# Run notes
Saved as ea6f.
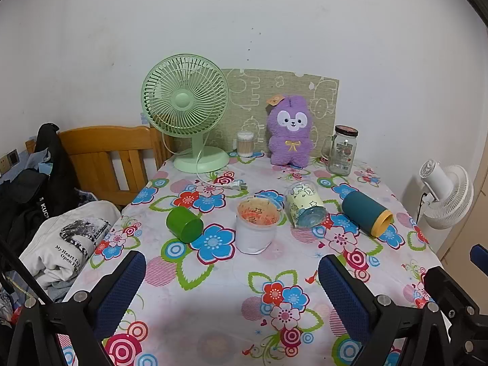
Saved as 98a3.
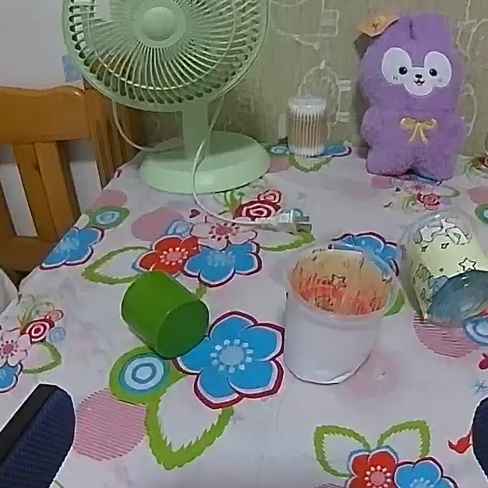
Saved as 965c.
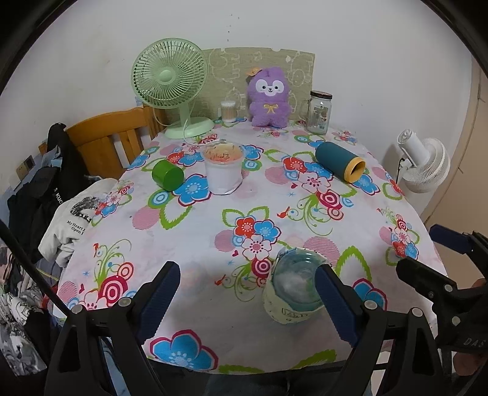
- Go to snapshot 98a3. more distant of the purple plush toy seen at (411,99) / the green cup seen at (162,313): purple plush toy
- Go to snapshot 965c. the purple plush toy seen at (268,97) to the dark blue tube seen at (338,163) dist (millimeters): 331
